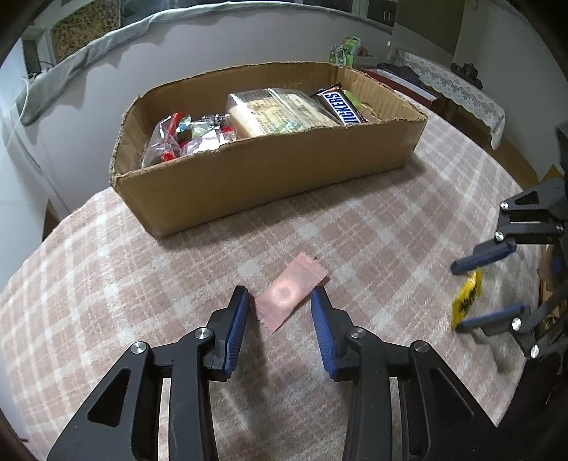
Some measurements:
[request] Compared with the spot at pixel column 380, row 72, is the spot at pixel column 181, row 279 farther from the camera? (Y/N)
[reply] N
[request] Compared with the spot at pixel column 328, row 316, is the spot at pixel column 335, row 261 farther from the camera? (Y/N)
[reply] Y
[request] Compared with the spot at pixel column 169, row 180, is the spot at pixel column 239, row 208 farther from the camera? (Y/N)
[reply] Y
